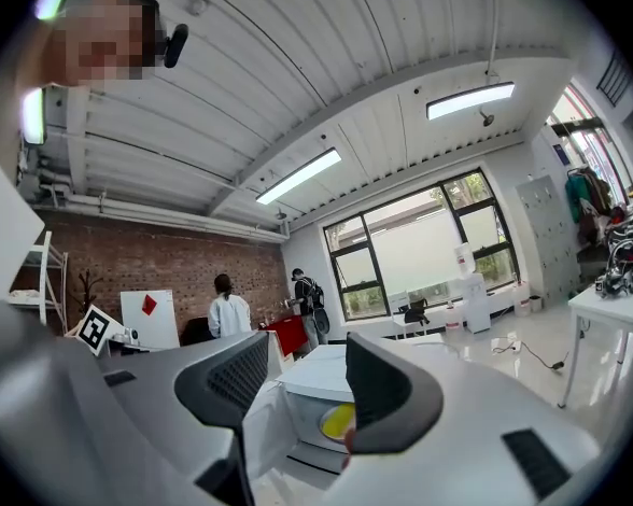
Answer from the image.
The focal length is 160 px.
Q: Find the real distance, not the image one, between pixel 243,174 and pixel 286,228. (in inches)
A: 76
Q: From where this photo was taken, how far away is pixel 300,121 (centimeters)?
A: 144
